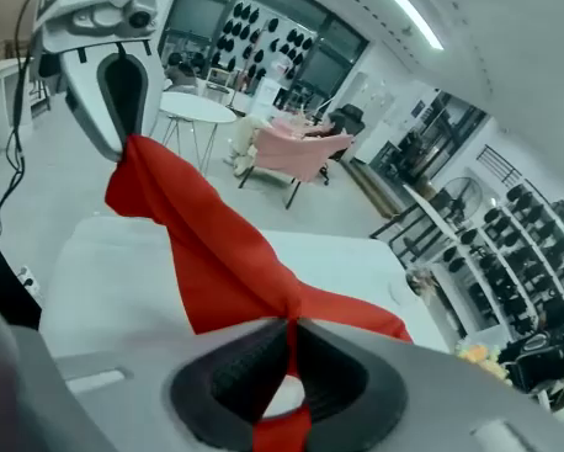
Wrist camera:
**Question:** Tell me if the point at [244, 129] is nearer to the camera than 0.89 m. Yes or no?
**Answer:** no

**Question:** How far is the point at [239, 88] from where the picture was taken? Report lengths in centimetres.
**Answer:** about 300.0 cm

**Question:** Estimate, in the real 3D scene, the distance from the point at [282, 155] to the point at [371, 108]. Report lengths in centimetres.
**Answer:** about 302.2 cm

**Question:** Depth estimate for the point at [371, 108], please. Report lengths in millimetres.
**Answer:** about 3162 mm

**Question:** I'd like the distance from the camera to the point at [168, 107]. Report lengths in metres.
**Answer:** about 0.745 m

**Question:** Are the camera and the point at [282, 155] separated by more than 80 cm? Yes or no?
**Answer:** yes

